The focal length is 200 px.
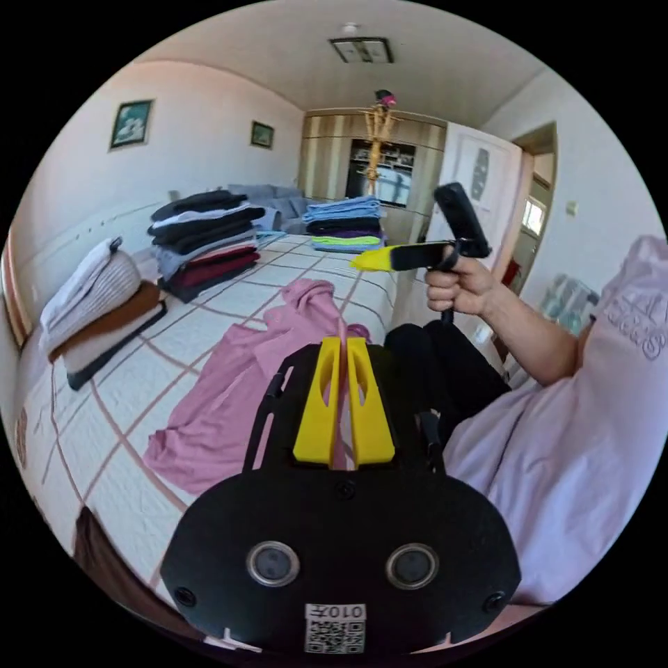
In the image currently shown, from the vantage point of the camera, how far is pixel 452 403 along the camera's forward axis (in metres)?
0.371

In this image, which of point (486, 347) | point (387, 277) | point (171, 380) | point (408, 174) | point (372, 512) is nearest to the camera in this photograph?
point (372, 512)

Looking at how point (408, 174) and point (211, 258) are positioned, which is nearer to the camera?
point (211, 258)

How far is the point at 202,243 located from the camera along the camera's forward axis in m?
0.479

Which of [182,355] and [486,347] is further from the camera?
[486,347]

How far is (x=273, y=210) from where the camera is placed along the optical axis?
1851 millimetres

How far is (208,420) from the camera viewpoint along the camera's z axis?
10.21 inches

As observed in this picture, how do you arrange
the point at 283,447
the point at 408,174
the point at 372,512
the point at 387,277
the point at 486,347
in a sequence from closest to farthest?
the point at 372,512 → the point at 283,447 → the point at 387,277 → the point at 486,347 → the point at 408,174

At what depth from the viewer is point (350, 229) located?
3.026 feet

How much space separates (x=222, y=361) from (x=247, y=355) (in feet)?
0.178

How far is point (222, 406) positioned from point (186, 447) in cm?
9.2

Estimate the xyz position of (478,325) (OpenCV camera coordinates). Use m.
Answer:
(1.570, -0.178, 1.822)

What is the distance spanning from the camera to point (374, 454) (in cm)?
6.1

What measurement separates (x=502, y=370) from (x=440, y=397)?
1.424 meters

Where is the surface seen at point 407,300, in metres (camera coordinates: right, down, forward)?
(0.766, -0.434, 1.995)

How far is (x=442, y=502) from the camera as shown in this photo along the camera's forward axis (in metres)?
0.040

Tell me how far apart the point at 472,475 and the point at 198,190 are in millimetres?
3009

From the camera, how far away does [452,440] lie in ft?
0.890

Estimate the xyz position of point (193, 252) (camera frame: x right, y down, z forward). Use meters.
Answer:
(-0.436, -0.270, 0.466)

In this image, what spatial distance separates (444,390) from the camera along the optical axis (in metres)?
0.396

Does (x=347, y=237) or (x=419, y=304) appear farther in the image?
(x=419, y=304)

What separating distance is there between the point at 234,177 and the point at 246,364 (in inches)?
119.17

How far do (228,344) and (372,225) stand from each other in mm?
893
